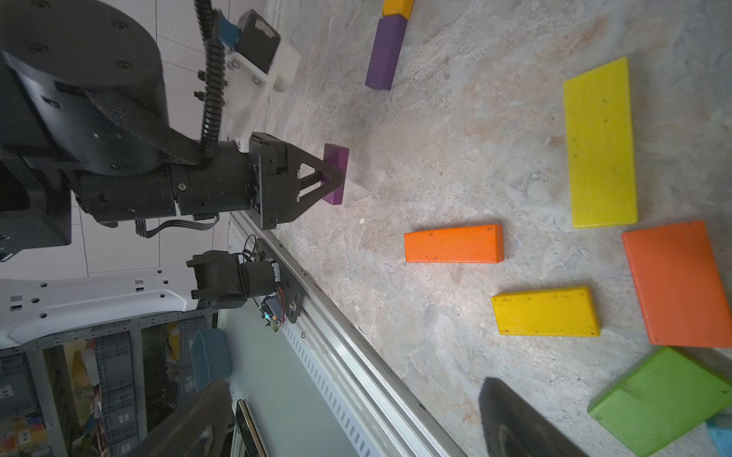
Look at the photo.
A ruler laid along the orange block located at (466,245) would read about 3.5 inches.
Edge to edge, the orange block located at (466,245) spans 1.1 inches.
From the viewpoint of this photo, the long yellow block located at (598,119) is 6.2 inches away.
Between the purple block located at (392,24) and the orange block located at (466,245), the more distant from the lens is the purple block.
